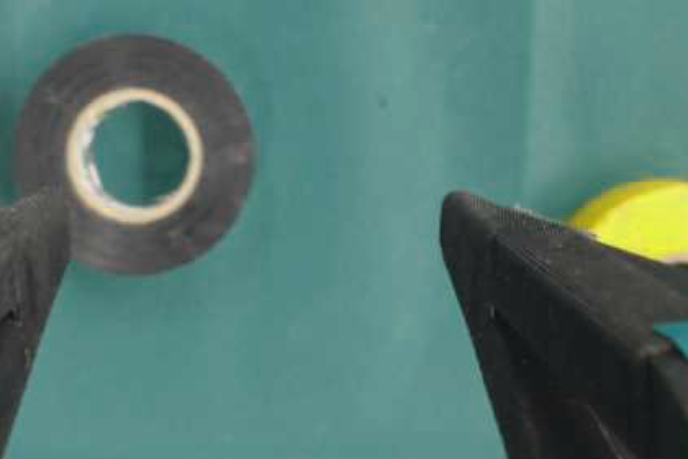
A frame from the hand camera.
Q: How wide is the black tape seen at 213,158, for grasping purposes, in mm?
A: About 65mm.
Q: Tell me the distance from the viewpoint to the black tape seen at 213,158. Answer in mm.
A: Its depth is about 285mm.
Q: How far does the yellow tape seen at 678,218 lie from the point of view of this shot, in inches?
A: It's about 11.4in away.
